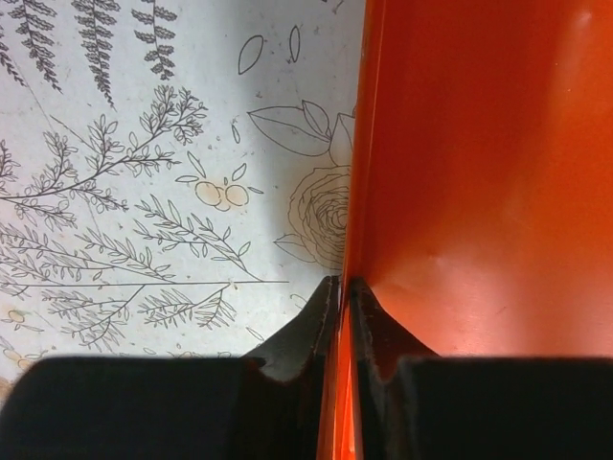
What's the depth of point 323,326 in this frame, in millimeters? 97 millimeters.
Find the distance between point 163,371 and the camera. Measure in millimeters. 35 millimeters.
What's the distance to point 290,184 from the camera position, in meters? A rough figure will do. 0.14 meters.
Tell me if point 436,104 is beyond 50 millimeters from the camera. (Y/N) Y.
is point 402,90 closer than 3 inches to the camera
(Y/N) N.
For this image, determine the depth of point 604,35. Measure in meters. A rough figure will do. 0.09 meters.
